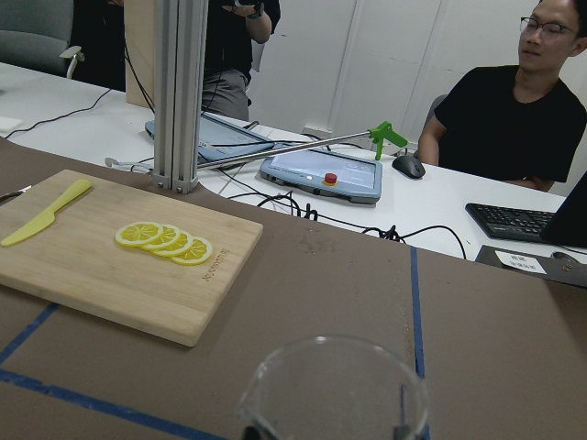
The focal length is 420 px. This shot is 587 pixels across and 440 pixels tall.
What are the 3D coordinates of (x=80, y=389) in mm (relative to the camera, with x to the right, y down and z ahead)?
(-191, 152, 376)

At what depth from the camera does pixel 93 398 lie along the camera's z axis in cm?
37.1

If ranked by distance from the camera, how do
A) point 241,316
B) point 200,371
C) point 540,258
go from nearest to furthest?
point 200,371 → point 241,316 → point 540,258

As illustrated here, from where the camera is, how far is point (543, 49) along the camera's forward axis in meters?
1.288

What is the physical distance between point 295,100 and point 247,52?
91.0cm

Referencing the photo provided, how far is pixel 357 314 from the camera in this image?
20.61 inches

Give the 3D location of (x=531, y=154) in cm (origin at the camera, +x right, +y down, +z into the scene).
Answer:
(79.7, -21.6, 142.5)

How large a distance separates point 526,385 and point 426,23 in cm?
216.5

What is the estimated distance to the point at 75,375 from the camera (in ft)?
1.269

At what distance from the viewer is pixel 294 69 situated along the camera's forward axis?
96.70 inches

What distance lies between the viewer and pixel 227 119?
4.277ft

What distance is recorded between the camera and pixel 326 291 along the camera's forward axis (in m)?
0.550

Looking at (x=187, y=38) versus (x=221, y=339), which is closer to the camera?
(x=221, y=339)

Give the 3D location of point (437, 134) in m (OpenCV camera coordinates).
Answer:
(0.547, -0.322, 1.619)

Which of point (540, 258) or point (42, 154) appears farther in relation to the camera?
point (540, 258)

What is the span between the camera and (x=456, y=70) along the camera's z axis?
2.295 m

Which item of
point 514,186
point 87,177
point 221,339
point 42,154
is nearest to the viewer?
point 221,339

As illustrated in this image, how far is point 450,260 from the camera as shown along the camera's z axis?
0.665 m

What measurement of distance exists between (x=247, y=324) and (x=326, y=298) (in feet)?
0.376

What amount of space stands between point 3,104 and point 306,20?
5.392ft

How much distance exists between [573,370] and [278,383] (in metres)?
0.427

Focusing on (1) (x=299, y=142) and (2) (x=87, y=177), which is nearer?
(2) (x=87, y=177)

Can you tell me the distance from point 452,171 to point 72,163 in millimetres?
1038
